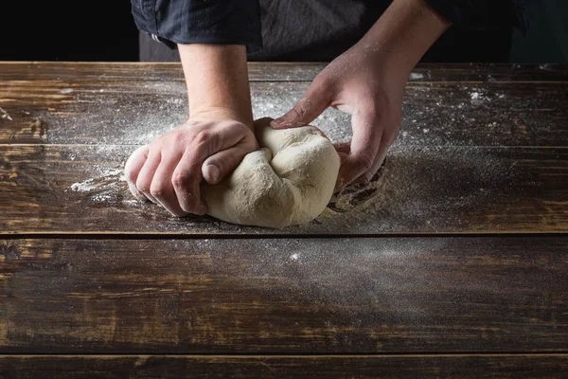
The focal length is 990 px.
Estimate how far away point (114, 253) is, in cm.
99.5
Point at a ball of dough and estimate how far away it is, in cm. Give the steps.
Pixel: (277, 179)
Opposite edges: (209, 214), (334, 150)
Size in the image = sqrt((334 - 209)**2 + (214 - 150)**2) = 140 px
True size ~ 14.5 cm
Distance = focal length * true size / size in the image = 990 * 14.5 / 140 = 102.5 cm
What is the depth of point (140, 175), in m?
1.027
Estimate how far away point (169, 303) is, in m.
0.945
